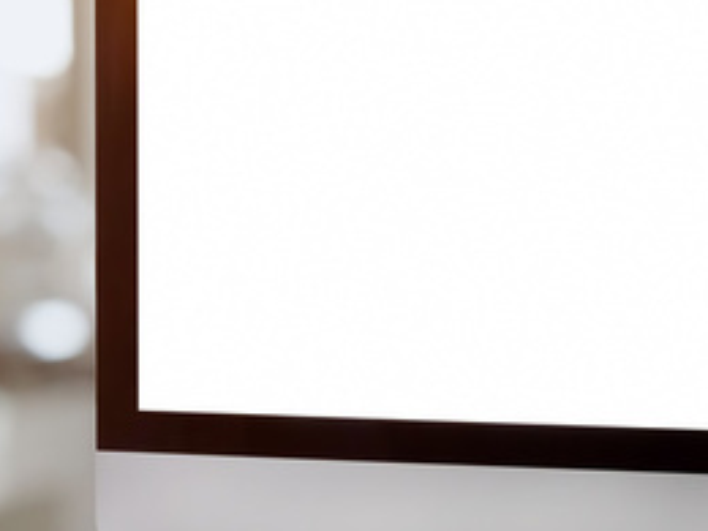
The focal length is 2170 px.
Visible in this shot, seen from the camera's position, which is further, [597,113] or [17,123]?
[17,123]

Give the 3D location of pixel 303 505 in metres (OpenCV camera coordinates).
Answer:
(-0.03, 0.14, 1.24)

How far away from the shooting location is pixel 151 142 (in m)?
1.27

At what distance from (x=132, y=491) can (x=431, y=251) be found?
0.23 meters

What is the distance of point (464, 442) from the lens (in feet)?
4.01

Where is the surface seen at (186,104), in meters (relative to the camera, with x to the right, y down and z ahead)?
(-0.10, -0.09, 1.26)

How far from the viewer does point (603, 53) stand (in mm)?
1210

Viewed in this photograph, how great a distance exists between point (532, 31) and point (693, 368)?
0.21m

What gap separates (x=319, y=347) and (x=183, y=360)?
0.27 ft

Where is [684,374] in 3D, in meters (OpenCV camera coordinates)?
(0.18, 0.06, 1.20)

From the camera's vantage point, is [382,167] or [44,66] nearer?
[382,167]

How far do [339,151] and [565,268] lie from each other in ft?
0.48

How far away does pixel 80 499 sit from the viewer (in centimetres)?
437

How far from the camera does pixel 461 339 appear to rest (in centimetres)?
122

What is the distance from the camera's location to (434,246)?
122 cm

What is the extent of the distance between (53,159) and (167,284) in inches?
129

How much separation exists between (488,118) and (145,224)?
0.21 metres

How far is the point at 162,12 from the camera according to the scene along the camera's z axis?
126 centimetres

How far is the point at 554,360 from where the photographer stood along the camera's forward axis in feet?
3.97

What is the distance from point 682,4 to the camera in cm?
120

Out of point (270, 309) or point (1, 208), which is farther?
point (1, 208)
